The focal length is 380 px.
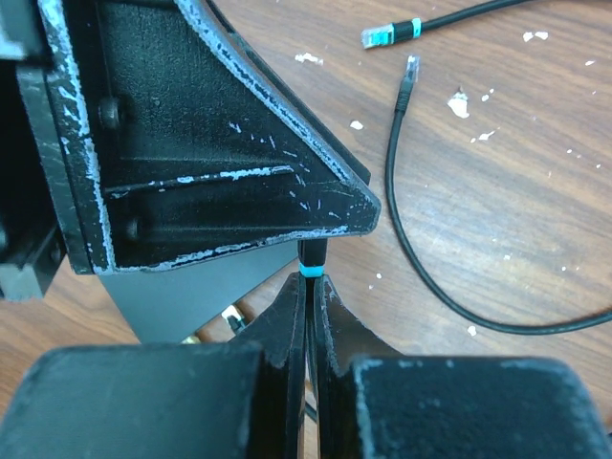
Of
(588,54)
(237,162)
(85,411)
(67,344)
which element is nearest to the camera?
(85,411)

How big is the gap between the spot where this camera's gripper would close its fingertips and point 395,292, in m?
0.162

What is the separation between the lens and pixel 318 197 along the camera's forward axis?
110 millimetres

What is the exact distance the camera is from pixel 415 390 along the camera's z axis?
3.2cm

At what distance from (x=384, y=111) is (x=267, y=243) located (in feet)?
0.734

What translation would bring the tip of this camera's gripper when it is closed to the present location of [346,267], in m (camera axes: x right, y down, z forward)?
(0.028, 0.007, 0.152)

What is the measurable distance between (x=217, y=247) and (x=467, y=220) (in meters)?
0.235

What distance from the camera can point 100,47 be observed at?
74 millimetres

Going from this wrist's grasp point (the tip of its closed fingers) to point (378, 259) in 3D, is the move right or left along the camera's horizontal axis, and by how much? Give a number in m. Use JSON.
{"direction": "right", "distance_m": 0.052}

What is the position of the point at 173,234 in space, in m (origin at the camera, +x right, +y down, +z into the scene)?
(-0.037, 0.000, 0.100)

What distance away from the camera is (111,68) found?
3.06 inches

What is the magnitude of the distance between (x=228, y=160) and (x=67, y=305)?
0.326 meters

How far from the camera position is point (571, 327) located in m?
0.273

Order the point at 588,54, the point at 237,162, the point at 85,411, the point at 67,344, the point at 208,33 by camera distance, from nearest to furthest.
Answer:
the point at 85,411
the point at 208,33
the point at 237,162
the point at 588,54
the point at 67,344

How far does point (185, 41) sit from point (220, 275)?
0.746 feet

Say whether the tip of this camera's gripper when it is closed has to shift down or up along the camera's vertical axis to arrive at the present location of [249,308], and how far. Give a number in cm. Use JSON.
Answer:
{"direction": "down", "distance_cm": 4.3}

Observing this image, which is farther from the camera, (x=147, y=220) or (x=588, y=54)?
(x=588, y=54)

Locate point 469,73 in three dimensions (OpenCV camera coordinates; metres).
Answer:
(0.119, -0.125, 0.287)

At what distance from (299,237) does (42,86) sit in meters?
0.070

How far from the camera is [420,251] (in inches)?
11.52

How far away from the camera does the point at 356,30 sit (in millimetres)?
299

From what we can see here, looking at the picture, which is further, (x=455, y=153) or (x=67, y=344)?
(x=67, y=344)

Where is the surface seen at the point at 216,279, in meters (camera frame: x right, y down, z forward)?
(-0.075, 0.034, 0.291)

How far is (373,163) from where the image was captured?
11.72 inches

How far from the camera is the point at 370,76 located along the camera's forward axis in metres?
0.298

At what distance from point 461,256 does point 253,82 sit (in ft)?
0.803

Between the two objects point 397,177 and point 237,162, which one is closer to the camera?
point 237,162
